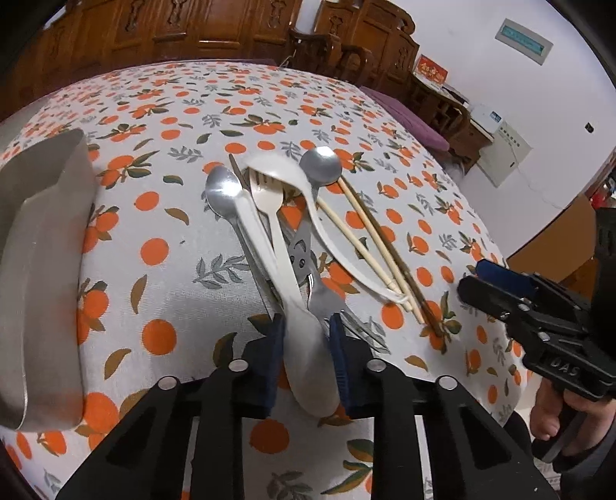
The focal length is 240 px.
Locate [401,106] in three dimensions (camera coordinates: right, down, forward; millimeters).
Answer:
(514, -846, 1015)

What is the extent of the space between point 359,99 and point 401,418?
605 mm

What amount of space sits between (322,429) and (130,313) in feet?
0.42

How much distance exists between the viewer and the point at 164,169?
170 mm

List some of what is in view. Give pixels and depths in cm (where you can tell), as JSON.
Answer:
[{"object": "tablecloth", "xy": [161, 237], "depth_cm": 13.9}, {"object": "white plastic spoon", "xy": [305, 346], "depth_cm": 11.6}, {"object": "metal tray", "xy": [39, 269]}]

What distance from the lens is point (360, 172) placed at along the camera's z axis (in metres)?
0.26

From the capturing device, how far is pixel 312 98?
36.2 cm

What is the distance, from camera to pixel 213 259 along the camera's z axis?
0.14m

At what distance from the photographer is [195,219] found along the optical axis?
155 millimetres

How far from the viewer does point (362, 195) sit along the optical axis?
233 millimetres

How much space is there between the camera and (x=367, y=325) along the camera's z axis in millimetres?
156

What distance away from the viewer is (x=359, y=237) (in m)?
0.20

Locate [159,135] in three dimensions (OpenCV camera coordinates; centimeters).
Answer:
(-15.9, -13.5, 19.1)

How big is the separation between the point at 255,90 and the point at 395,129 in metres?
0.29

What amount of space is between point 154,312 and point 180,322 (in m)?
0.02

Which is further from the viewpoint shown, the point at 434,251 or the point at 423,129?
the point at 423,129

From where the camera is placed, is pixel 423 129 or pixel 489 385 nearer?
pixel 489 385

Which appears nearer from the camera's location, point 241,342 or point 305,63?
point 241,342
